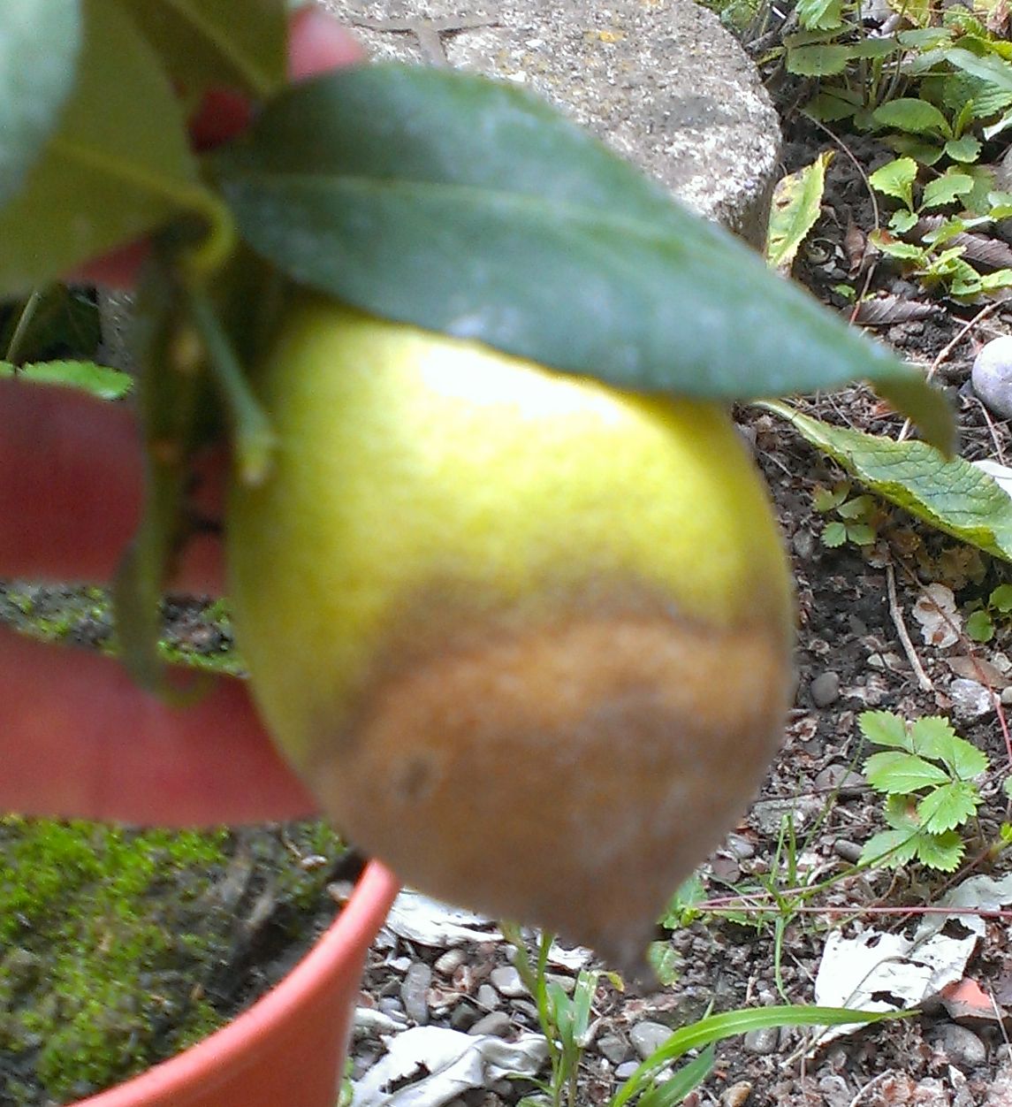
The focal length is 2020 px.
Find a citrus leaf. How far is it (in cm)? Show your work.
Position in the image: (527, 241)
Edge pixels: (245, 136), (947, 408)
Size in the image = sqrt((947 - 245)^2 + (408 - 136)^2) = 753 px
True size: about 7.2 cm
Depth = focal length * true size / size in the image = 2020 * 7.2 / 753 = 19.3 cm
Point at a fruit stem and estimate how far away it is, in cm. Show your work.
Position in the image: (234, 394)
Edge pixels: (194, 288), (265, 478)
Size in the image = sqrt((265 - 194)^2 + (478 - 288)^2) = 203 px
True size: about 1.8 cm
Depth = focal length * true size / size in the image = 2020 * 1.8 / 203 = 17.9 cm
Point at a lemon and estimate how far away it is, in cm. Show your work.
Position in the image: (510, 620)
Edge pixels: (294, 310), (687, 869)
Size in the image = sqrt((687 - 294)^2 + (869 - 310)^2) = 683 px
True size: about 6.4 cm
Depth = focal length * true size / size in the image = 2020 * 6.4 / 683 = 18.9 cm
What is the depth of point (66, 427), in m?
0.251
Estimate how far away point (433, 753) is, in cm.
18.6
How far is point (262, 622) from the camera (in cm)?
19.3
